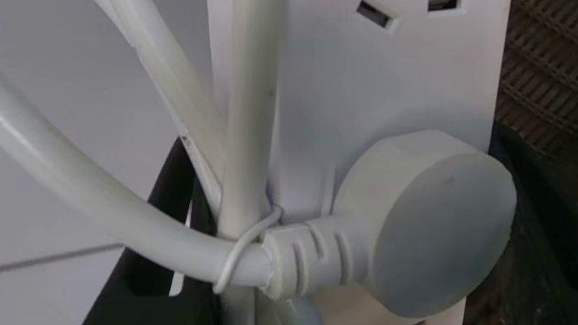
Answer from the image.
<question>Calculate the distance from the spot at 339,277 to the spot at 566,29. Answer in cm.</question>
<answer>Straight line: 24.7 centimeters.</answer>
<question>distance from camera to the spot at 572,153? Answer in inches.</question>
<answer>Around 10.3 inches.</answer>
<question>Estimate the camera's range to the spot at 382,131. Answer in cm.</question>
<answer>Roughly 10.0 centimeters.</answer>
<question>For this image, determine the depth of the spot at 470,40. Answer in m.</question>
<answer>Around 0.098 meters.</answer>
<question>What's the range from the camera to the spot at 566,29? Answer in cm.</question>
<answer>The camera is 27.6 centimeters from the spot at 566,29.</answer>
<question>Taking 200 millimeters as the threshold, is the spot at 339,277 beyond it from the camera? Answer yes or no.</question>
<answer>no</answer>
